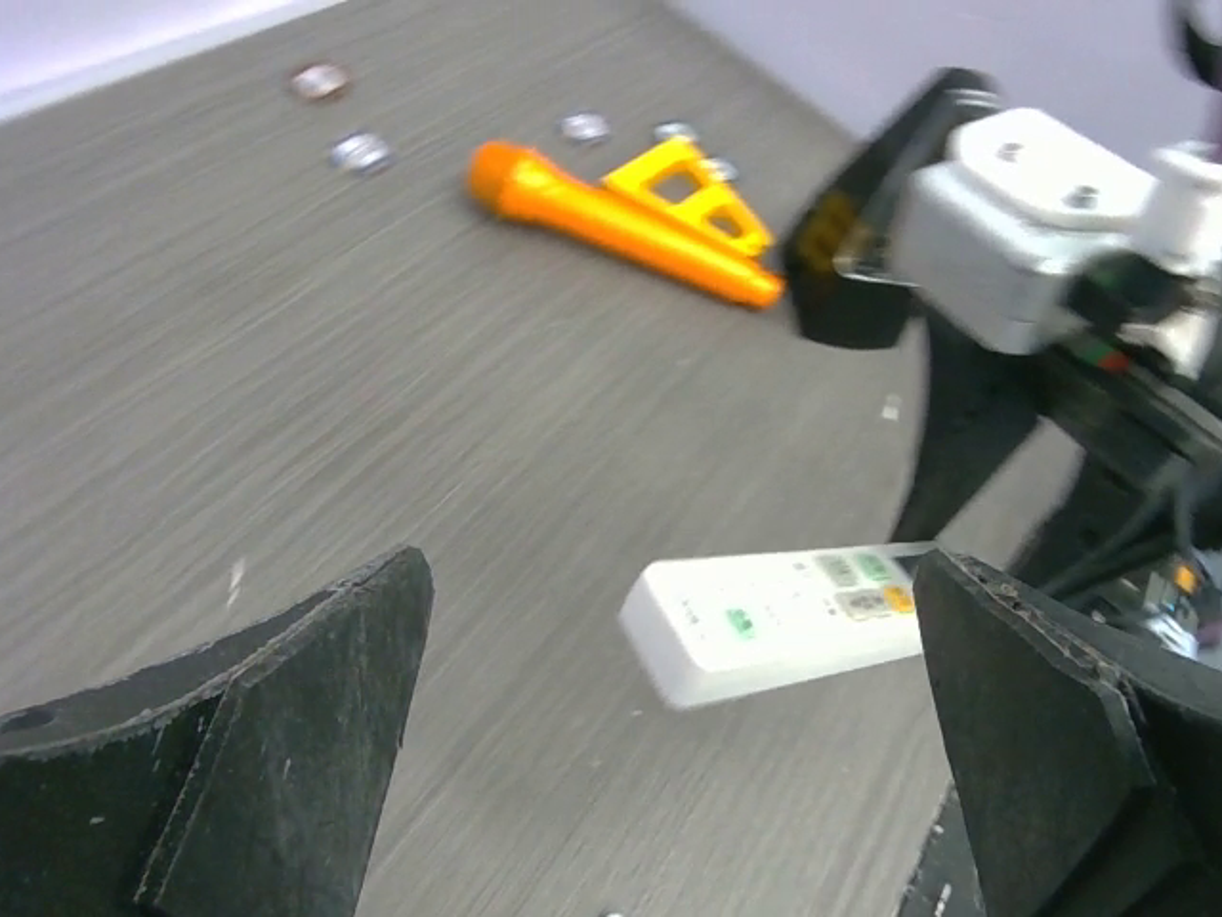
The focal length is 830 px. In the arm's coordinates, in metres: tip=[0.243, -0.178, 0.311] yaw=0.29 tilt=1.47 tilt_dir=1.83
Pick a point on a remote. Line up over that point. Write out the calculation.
Remote: pixel (779, 619)
Going straight down, the gripper lands at: (501, 840)
Offset right in the picture ≈ 0.046 m
Offset up in the picture ≈ 0.022 m
Picture right, in the arm's axes = (cos(yaw), sin(yaw)) = (cos(0.29), sin(0.29)) = (0.958, 0.286)
Picture up, in the arm's axes = (-sin(yaw), cos(yaw)) = (-0.286, 0.958)
Move = offset right · picture right + offset up · picture up = 0.046 · (0.958, 0.286) + 0.022 · (-0.286, 0.958) = (0.038, 0.034) m
New position = tip + move = (0.243, -0.178) + (0.038, 0.034) = (0.281, -0.144) m
Length of the move = √(0.038² + 0.034²) = 0.051 m
Lined up already (within 0.02 m)? 0.051 ≥ 0.02, so no
